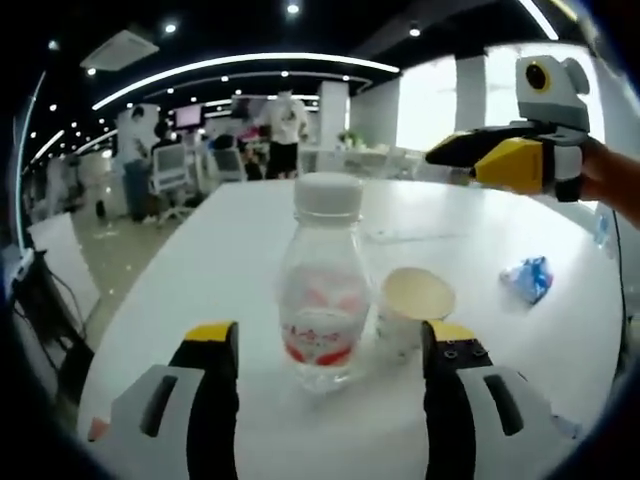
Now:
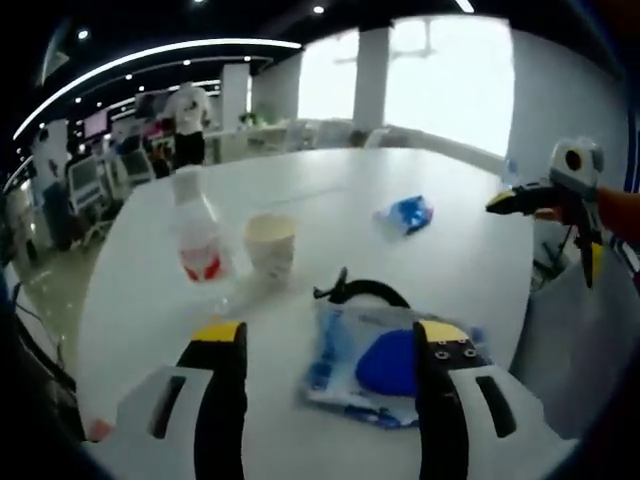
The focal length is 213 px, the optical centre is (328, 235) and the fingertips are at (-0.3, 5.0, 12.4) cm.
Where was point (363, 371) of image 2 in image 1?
out of view
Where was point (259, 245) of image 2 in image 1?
[400, 316]
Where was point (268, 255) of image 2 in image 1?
[410, 331]
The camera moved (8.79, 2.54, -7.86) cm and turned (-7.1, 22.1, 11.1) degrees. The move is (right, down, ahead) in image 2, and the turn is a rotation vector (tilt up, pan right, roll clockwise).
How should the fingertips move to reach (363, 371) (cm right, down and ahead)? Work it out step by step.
Match in image 1: out of view, so can't triangulate
Estimated depth ≈ 17.0 cm
Right of the camera ≈ 3.3 cm
Down from the camera ≈ 12.9 cm
From the fingertips = (right, down, depth) − fingertips = (3.3, 12.9, 17.0) − (-0.3, 5.0, 12.4) = (3.6, 7.9, 4.6) cm
Would closing now pinch that exact spot? no
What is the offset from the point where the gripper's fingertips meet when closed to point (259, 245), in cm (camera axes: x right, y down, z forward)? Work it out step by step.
Match in image 1: (400, 316)
Lens distortion: too large to triangulate
Estimated depth ≈ 23.9 cm
Right of the camera ≈ -8.1 cm
Down from the camera ≈ 1.2 cm
From the fingertips = (right, down, depth) − fingertips = (-8.1, 1.2, 23.9) − (-0.3, 5.0, 12.4) = (-7.8, -3.8, 11.5) cm
Would closing now pinch that exact spot? no
